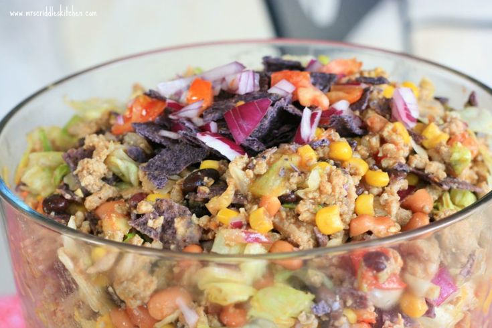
what is distance of the diced tomato at [139, 113] to the camera
[inches] -> 16.8 inches
Distance of the red onion slice at [221, 144] relative to the diced tomato at [139, 113]? [inches] -> 2.6 inches
What is the direct line distance between the blue corn tortilla chip at [172, 162] and the corn kernel at [329, 219]? [inches] -> 2.8 inches
What is the depth value of the blue corn tortilla chip at [172, 162]? [inches] -> 14.8 inches
